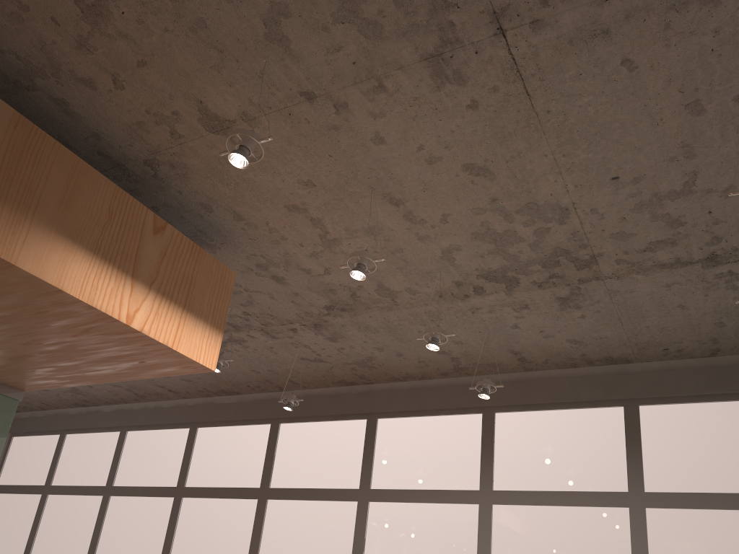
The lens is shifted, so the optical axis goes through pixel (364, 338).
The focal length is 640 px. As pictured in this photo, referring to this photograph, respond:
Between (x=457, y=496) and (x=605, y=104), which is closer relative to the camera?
(x=605, y=104)

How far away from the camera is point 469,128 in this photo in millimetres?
2555

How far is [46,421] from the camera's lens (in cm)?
753

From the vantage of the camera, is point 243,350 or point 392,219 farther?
point 243,350

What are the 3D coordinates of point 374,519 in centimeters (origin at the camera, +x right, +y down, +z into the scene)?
(8, 141, 499)

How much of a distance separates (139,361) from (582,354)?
2.94 meters

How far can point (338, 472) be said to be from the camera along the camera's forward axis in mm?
5324

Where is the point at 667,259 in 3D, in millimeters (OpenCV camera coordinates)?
(1549, -406, 3254)

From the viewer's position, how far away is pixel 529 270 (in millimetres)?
3507

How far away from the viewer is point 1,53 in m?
2.46

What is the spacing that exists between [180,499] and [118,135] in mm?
4102

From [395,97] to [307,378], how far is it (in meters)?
3.43

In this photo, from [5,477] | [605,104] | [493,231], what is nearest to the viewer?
[605,104]

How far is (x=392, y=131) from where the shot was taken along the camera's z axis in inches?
103

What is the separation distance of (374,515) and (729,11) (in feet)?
13.2

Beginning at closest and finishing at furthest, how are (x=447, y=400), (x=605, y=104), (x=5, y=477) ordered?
1. (x=605, y=104)
2. (x=447, y=400)
3. (x=5, y=477)

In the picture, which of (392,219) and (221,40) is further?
(392,219)

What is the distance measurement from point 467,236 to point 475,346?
4.67 ft

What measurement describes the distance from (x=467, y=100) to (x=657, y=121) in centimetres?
72

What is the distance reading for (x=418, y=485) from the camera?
16.2 ft

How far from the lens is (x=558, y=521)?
432cm

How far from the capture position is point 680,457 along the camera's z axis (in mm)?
4109

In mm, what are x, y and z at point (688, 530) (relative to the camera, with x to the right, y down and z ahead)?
(1992, 1182, 3927)
